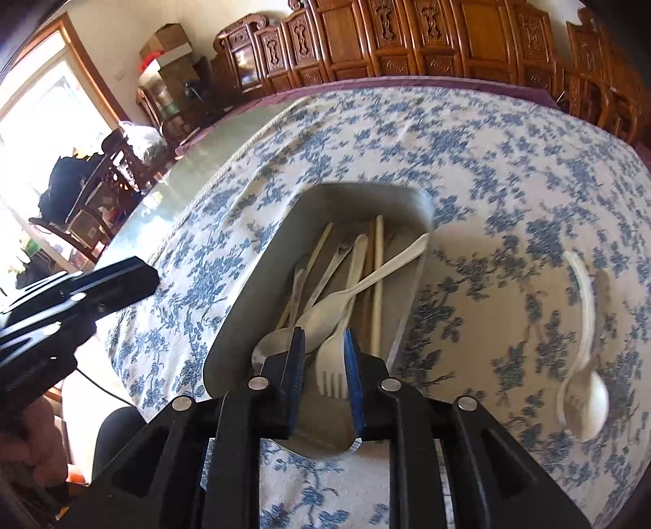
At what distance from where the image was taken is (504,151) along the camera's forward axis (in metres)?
0.255

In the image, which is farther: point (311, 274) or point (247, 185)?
point (247, 185)

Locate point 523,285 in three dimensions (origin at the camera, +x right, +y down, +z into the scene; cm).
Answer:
(17.1, 0.9, 16.4)

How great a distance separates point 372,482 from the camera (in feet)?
0.417

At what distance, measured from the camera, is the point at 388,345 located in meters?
0.181

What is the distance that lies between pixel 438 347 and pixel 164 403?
0.911 feet

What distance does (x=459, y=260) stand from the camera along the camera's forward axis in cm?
19.9

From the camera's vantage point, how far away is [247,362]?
0.192 meters

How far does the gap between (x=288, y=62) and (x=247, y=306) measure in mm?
1527

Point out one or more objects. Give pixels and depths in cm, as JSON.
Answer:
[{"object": "metal tray", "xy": [260, 280], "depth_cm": 19.8}]

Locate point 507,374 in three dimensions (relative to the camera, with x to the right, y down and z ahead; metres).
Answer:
(0.134, 0.073, 0.136)

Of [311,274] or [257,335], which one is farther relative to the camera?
[311,274]

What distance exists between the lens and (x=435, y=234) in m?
0.222

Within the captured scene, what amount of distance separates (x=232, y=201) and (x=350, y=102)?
0.353 m

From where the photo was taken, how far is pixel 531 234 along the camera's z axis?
0.603 feet

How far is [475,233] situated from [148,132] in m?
2.044

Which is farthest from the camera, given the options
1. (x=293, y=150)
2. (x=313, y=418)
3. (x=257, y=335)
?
(x=293, y=150)

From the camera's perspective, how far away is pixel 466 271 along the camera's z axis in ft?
0.628
